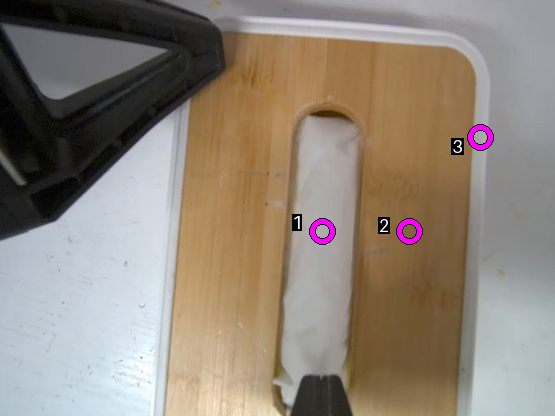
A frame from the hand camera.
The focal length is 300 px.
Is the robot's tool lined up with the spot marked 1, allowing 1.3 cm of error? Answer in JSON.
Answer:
{"answer": false}
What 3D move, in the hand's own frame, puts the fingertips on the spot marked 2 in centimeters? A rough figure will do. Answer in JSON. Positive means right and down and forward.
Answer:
{"right_cm": 4, "down_cm": -3, "forward_cm": 4}
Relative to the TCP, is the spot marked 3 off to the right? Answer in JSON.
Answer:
{"answer": true}
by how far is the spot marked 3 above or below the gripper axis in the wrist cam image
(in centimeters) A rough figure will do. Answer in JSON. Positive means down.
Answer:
{"down_cm": -6}
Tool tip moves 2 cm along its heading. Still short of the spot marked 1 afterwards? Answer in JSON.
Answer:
{"answer": true}
